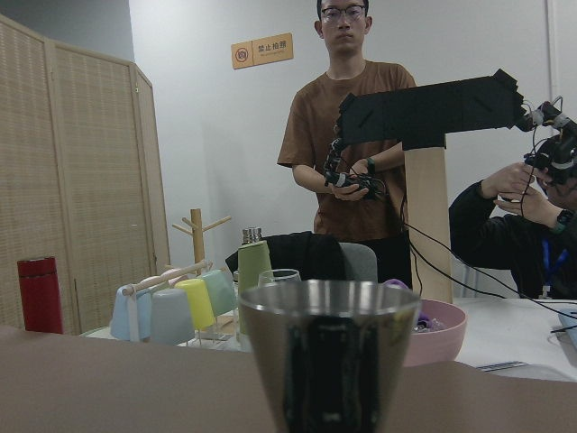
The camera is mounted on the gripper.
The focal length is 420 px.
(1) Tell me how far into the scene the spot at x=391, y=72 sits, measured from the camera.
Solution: 1.45 meters
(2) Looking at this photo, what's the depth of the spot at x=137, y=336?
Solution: 0.71 meters
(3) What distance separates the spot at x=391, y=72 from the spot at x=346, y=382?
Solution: 1.41 meters
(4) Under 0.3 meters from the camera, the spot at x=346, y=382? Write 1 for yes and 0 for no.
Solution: 1
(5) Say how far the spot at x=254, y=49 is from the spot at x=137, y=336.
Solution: 2.24 meters
